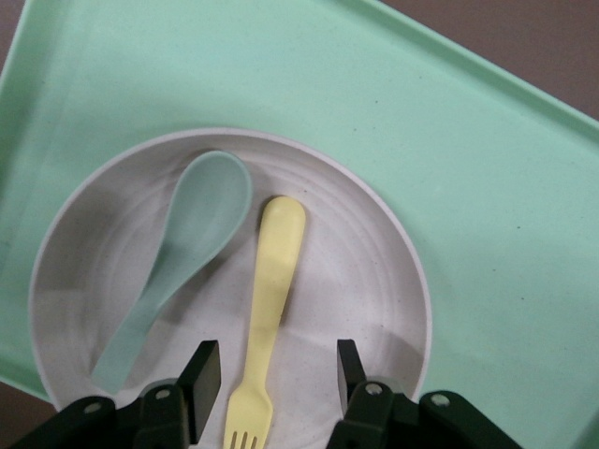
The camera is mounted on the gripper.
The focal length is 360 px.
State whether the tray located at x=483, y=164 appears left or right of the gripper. right
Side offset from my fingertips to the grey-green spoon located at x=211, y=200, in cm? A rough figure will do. 3cm to the left
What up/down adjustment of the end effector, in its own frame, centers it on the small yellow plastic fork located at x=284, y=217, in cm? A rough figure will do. 6cm up
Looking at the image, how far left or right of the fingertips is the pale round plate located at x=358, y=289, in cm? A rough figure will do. 4cm to the right
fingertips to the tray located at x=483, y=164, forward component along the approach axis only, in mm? about 31mm
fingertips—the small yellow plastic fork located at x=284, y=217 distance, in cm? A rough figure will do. about 7cm
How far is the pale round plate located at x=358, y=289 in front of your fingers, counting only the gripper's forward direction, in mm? about 35mm
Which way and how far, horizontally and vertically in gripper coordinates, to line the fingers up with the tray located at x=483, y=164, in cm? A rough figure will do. 10cm to the right, 9cm up
